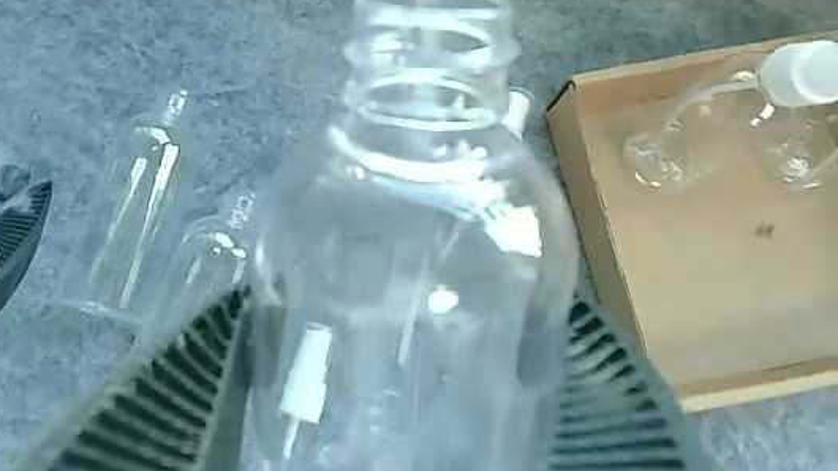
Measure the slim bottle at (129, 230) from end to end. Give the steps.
Physical size ≈ 11.7 cm
Opposite edges: (102, 316), (175, 92)
Apparent size = √((175 − 102)² + (316 − 92)²) = 236 px
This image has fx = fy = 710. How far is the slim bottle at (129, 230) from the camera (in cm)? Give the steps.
Distance = focal length × physical size ÷ apparent size = 710 × 11.7 ÷ 236 = 35.2 cm
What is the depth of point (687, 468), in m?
0.098
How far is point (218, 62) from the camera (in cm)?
37.7
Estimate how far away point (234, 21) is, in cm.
38.5
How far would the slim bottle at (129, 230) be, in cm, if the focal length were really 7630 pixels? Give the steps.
Distance = focal length × physical size ÷ apparent size = 7630 × 11.7 ÷ 236 = 378.3 cm
